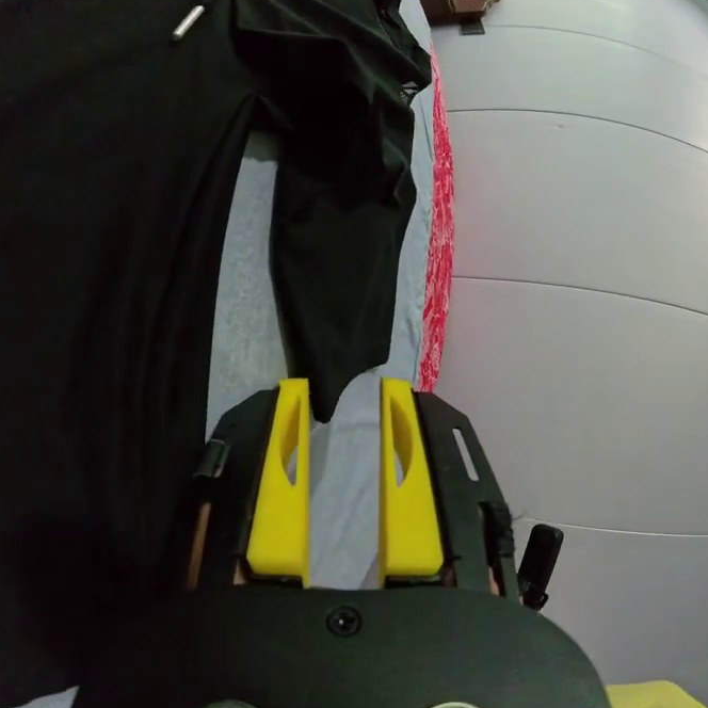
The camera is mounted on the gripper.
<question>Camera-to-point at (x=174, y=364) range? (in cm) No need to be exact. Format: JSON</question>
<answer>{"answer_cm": 10}</answer>
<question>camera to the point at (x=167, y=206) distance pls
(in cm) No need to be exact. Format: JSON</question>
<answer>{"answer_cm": 9}</answer>
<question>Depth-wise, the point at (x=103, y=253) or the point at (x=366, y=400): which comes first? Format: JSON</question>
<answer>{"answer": "point at (x=103, y=253)"}</answer>
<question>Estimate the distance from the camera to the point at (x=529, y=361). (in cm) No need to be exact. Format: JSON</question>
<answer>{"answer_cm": 67}</answer>
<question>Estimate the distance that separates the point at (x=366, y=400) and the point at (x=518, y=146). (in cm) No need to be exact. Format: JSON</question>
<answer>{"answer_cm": 87}</answer>
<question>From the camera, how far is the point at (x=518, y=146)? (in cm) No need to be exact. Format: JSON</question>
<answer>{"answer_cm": 67}</answer>
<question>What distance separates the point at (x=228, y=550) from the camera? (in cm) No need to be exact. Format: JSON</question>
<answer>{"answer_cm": 6}</answer>
